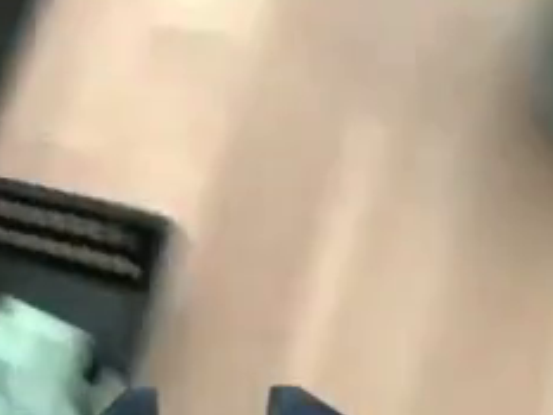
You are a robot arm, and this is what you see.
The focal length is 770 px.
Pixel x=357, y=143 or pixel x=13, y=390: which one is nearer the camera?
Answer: Closer: pixel x=13, y=390
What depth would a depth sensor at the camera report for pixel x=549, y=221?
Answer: It's 12.4 inches away.
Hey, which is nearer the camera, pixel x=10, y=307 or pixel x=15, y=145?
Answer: pixel x=10, y=307
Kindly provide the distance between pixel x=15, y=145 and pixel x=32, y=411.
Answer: 4.9 inches
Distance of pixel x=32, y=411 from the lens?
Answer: About 9.3 inches.
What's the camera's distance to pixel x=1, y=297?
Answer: It's roughly 10.8 inches from the lens.
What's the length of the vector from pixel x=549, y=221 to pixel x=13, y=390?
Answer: I get 8.2 inches.
